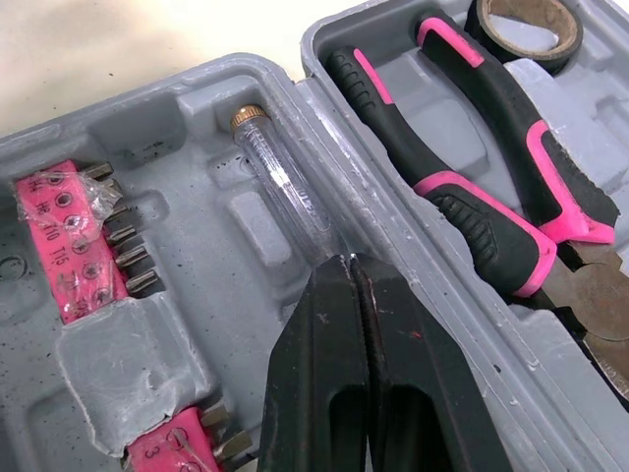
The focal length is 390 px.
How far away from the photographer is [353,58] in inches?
4.97

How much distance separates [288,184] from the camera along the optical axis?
114mm

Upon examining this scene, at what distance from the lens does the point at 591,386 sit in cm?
9.4

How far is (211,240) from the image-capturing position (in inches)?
4.34

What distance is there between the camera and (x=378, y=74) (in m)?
0.134

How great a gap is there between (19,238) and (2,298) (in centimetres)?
1.7

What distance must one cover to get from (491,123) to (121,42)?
0.136m

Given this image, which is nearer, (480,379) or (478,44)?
(480,379)

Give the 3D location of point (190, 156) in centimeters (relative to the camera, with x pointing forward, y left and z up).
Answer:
(11.8, 3.9, 2.4)

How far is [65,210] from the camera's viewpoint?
103mm

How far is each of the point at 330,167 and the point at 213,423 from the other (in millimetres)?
73

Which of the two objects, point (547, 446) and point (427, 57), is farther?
point (427, 57)

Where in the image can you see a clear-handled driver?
(285, 183)

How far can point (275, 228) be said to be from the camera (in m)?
0.110

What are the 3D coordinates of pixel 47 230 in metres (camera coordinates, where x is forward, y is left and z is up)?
(0.101, 0.072, 0.001)

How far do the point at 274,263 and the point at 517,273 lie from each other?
66mm

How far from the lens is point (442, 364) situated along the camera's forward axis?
0.200 feet
